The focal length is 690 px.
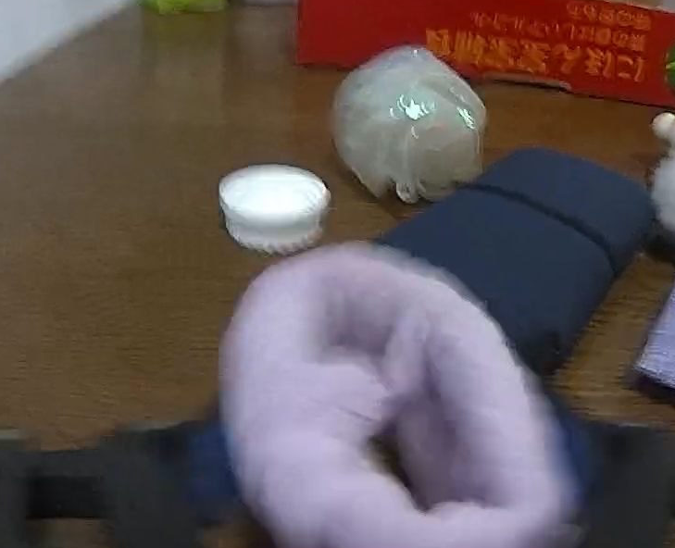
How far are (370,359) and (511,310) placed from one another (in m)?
0.073

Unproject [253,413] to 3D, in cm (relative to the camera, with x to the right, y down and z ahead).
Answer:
(-1.5, 2.4, 11.9)

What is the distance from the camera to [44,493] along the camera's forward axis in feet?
0.274

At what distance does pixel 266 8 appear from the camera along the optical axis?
644 millimetres

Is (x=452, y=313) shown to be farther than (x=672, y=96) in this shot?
No

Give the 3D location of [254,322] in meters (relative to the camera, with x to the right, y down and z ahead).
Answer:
(-0.017, 0.010, 0.139)

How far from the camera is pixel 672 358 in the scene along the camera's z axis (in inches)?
7.85

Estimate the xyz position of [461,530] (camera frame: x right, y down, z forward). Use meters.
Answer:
(0.018, 0.039, 0.098)

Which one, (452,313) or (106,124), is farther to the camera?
(106,124)

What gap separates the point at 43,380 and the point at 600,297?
0.182 m

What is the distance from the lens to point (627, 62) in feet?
1.423

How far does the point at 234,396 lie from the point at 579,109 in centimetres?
37.9

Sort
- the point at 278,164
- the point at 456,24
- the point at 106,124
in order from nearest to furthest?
the point at 278,164 → the point at 106,124 → the point at 456,24

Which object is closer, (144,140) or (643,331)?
(643,331)

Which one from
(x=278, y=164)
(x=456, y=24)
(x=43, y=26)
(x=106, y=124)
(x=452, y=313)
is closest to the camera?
(x=452, y=313)

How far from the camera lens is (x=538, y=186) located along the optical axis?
0.250m

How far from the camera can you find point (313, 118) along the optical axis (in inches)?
15.35

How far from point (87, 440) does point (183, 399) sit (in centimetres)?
3.1

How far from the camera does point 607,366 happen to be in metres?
0.212

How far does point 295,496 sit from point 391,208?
0.666 feet

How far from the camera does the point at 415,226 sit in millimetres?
231

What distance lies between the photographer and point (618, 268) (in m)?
0.234

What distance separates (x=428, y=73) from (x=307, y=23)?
0.674ft
